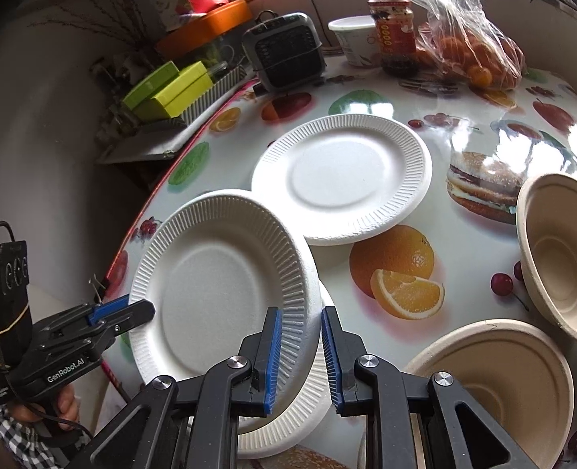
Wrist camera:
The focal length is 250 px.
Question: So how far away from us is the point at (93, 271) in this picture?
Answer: It's about 88.9 centimetres away.

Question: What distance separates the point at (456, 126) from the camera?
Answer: Roughly 21.4 centimetres from the viewpoint.

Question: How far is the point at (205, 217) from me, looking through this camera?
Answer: The depth is 18.1 centimetres.

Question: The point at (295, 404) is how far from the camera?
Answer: Close to 13.2 centimetres.

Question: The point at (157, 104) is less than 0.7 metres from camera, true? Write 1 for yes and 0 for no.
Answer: 1

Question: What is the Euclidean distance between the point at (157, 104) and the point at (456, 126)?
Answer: About 57.7 centimetres, straight-line.

